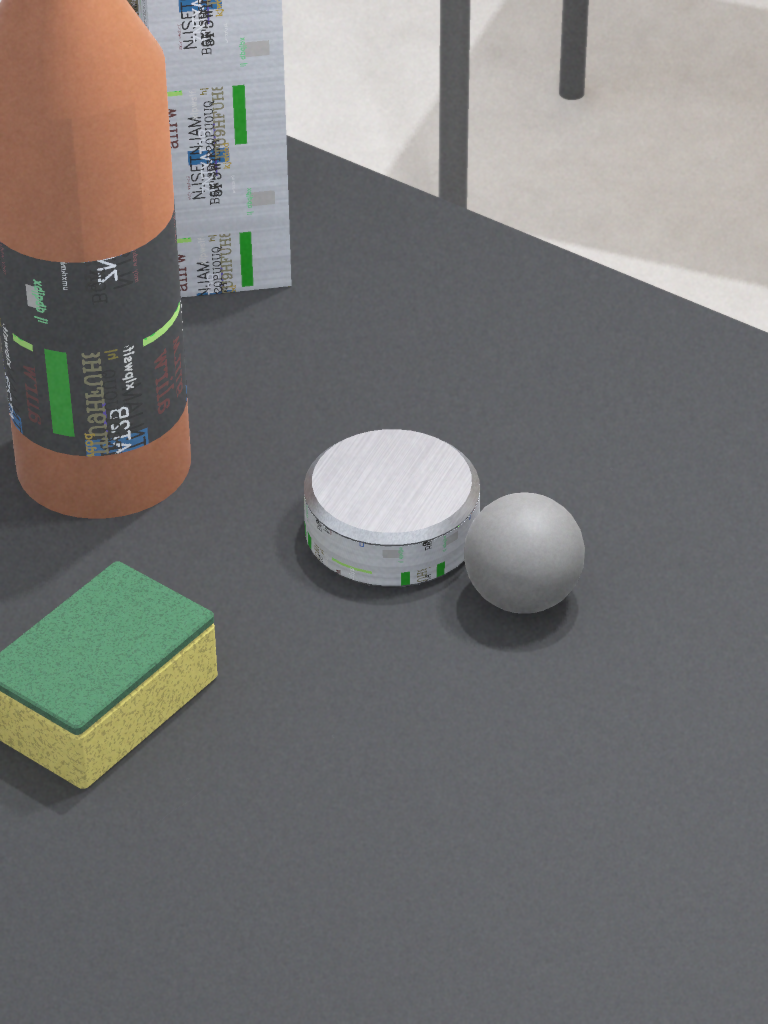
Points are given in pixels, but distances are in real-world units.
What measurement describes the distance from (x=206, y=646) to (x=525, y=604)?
0.492 feet

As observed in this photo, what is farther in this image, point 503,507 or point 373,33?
point 373,33

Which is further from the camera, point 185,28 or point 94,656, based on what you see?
point 185,28

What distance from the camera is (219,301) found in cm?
151.7

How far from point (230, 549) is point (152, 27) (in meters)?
0.27

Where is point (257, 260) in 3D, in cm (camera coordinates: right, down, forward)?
(-6.8, -13.5, 151.2)

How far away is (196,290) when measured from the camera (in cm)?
151.8

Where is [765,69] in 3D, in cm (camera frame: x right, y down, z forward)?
(42.1, -48.8, 309.9)

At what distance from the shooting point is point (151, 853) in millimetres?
1216

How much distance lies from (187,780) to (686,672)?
0.778 ft

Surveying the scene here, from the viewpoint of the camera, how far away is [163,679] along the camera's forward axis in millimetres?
1258

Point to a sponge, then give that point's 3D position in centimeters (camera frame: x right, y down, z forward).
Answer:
(103,673), at (-12.4, 7.1, 124.2)

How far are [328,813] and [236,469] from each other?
0.788ft

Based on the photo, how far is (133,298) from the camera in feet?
4.28

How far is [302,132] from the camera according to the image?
9.873ft

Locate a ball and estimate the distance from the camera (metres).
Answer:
[524,553], 1.291 metres

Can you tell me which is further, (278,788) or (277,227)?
(277,227)

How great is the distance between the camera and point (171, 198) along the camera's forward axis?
51.36 inches

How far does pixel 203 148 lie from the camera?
146.0 centimetres
